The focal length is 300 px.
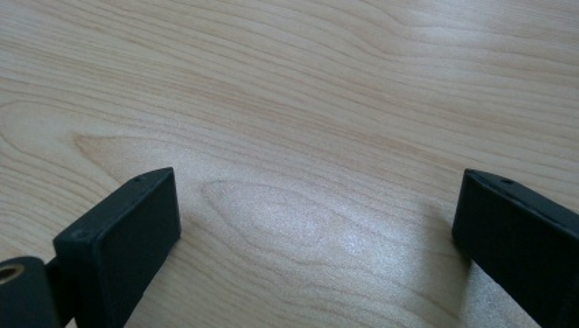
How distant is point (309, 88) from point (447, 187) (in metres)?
0.067

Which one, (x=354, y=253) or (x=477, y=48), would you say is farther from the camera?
(x=477, y=48)

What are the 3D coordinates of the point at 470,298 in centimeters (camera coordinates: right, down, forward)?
(5.5, 4.0, 8.9)

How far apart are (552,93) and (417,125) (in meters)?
0.063

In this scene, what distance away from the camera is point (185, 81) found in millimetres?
131

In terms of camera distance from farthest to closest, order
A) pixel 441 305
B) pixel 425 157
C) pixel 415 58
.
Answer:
1. pixel 415 58
2. pixel 425 157
3. pixel 441 305

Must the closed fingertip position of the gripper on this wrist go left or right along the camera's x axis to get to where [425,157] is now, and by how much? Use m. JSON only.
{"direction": "right", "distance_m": 0.043}

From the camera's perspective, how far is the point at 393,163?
0.111 metres

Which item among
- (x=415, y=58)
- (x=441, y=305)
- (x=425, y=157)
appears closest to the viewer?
(x=441, y=305)

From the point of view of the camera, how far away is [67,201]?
10.4 centimetres

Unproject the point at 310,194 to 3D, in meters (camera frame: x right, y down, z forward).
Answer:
(0.008, 0.011, 0.105)

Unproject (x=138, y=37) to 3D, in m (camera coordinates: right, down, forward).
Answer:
(-0.074, -0.063, 0.145)

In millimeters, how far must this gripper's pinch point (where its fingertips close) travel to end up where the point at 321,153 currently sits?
13

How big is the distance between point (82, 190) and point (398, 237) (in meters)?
0.112

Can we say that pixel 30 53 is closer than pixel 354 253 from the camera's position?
No

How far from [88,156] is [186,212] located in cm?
4.7

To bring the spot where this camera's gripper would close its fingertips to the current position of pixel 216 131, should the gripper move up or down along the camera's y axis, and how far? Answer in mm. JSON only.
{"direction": "up", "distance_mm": 21}

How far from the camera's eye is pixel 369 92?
0.417ft

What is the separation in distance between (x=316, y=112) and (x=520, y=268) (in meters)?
0.082

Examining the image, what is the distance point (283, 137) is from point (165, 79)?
0.061 meters

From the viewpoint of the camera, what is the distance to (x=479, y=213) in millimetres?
77

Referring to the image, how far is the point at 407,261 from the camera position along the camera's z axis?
0.094m

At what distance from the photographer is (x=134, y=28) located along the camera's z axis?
14.9 centimetres

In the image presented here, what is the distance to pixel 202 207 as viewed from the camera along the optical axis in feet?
0.338

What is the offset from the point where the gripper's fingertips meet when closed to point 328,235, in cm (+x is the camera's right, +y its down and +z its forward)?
(0.4, 1.5, -1.4)

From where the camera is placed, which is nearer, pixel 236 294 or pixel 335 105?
pixel 236 294

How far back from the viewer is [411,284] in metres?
0.091
